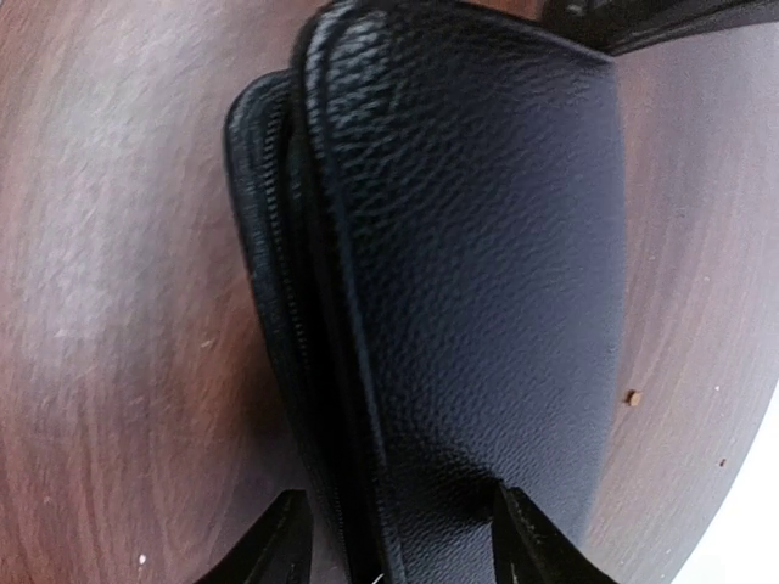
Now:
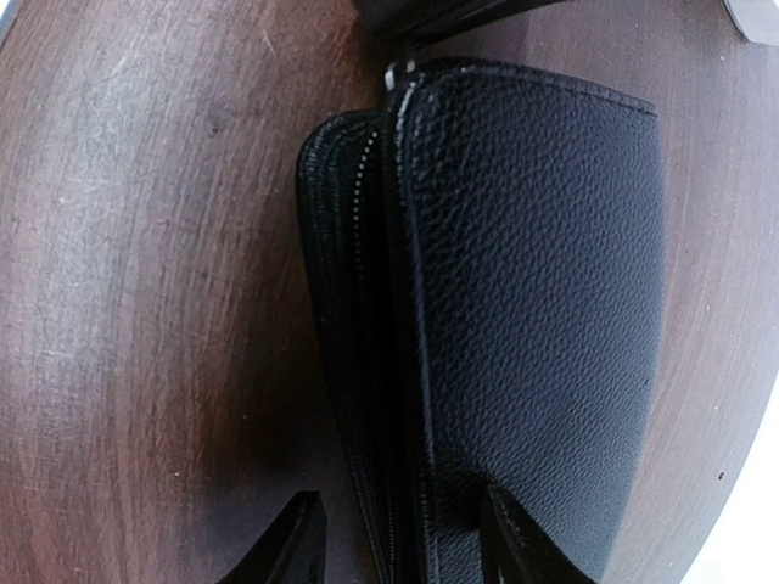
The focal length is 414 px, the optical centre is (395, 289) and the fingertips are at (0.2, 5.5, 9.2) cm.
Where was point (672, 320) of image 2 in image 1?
[666, 288]
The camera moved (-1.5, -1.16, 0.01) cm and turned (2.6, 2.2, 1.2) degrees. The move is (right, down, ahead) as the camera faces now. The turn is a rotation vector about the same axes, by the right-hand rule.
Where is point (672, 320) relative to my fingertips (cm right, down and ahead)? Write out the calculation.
Match in image 1: (666, 288)
Lens distortion: too large to triangulate
Depth ≈ 17.5 cm
Right of the camera ≈ 13.9 cm
Down from the camera ≈ 1.6 cm
Offset = (right, down, depth) - fingertips = (13.9, 1.6, 17.5) - (0.2, 5.5, 9.2) = (13.7, -3.9, 8.3) cm
Between the fingers? no
